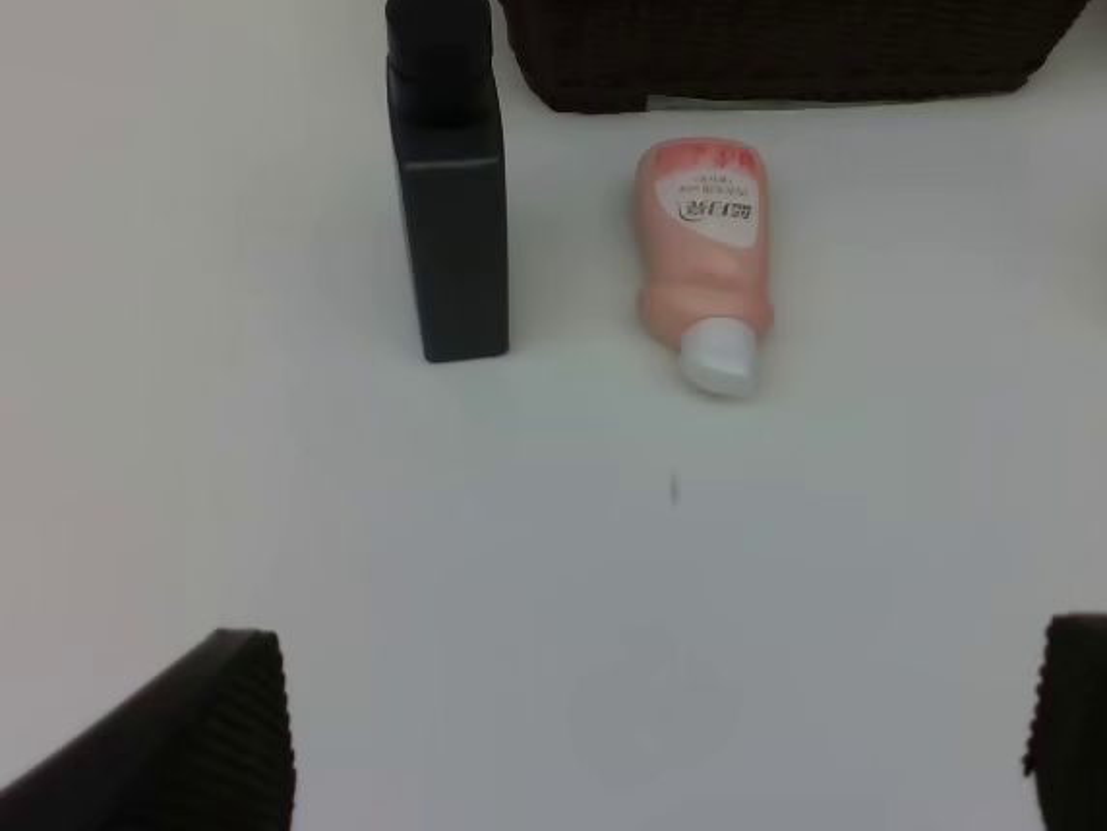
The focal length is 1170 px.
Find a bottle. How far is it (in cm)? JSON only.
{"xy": [440, 76], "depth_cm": 36.0}
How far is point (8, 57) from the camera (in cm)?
52.3
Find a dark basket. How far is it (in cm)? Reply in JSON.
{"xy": [639, 2], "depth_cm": 47.4}
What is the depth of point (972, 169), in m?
0.53
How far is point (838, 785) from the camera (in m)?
0.37
